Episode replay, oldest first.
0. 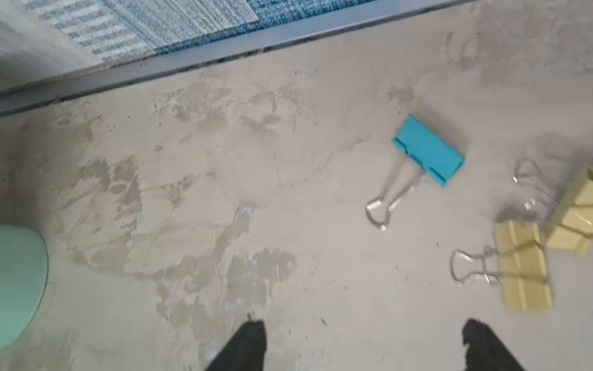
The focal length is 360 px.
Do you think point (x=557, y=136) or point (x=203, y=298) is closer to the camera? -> Point (x=557, y=136).
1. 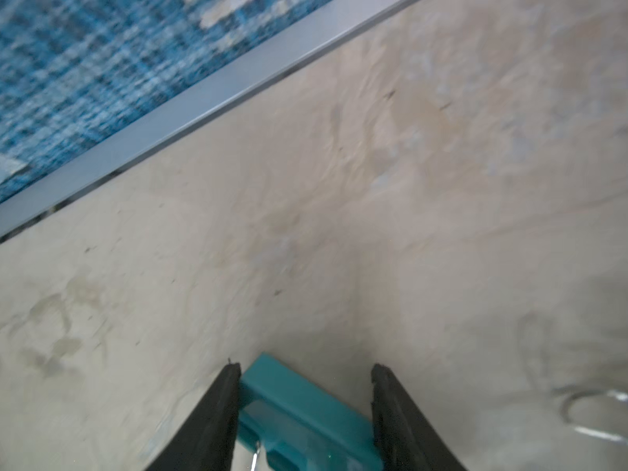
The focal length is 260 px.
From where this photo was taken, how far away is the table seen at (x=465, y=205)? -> 10 cm.
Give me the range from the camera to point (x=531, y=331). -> 9 cm.
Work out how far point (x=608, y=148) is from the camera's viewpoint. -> 9 cm.
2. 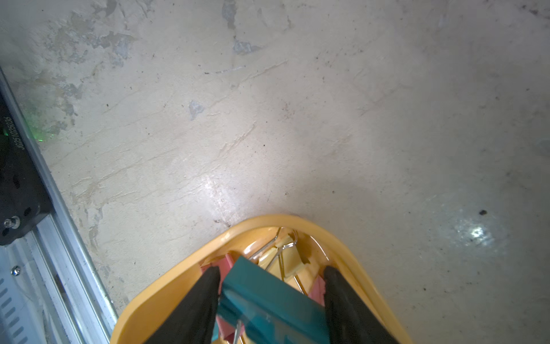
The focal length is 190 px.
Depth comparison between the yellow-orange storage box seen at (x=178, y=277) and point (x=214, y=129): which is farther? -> Point (x=214, y=129).
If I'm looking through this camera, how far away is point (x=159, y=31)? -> 20 cm.
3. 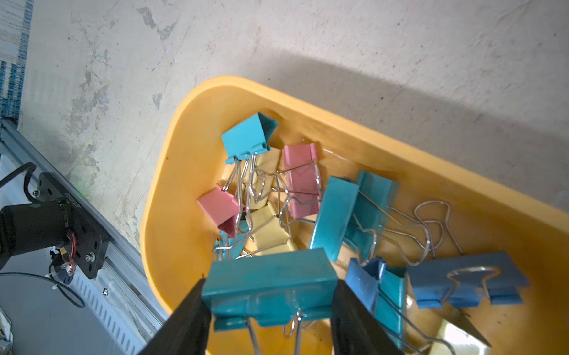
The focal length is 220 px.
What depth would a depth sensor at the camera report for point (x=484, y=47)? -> 14 cm.
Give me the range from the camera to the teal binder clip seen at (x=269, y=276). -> 8 cm.
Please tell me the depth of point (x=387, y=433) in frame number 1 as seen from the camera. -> 8 cm.
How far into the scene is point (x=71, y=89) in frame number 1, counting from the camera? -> 13 cm.
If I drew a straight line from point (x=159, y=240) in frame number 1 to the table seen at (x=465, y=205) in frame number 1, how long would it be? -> 14 cm.
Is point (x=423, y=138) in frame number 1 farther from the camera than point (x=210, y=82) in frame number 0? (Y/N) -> N.
